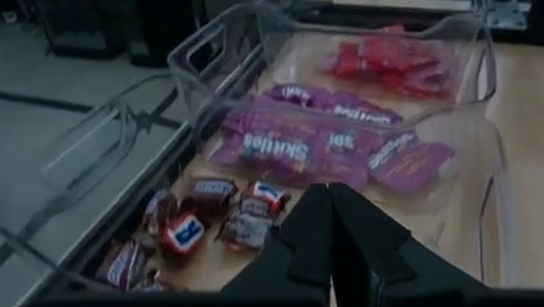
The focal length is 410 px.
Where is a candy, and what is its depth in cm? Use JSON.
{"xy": [409, 159], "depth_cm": 36.7}
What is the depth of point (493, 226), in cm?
31.2
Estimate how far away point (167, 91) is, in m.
2.219
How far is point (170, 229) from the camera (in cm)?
28.6
